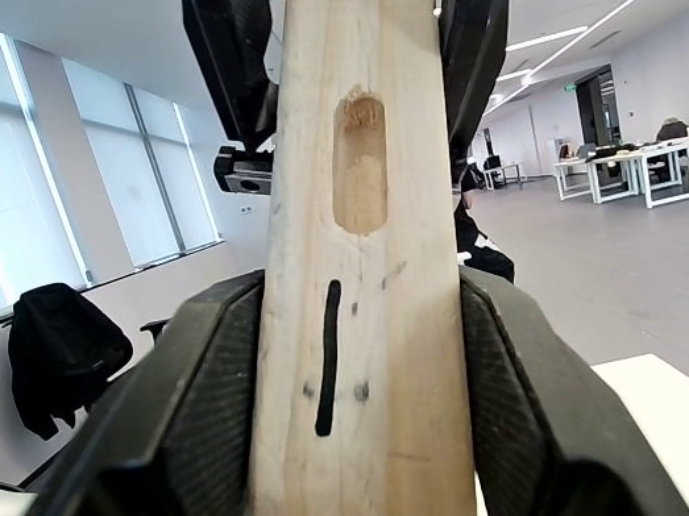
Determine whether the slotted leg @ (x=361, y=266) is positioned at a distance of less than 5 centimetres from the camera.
no
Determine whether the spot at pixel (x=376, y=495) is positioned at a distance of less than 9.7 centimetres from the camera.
yes
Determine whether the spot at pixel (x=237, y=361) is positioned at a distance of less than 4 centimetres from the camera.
no
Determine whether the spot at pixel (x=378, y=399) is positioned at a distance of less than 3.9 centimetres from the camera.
no
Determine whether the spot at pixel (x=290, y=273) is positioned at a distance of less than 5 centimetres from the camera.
no
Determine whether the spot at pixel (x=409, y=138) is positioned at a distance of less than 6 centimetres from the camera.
no
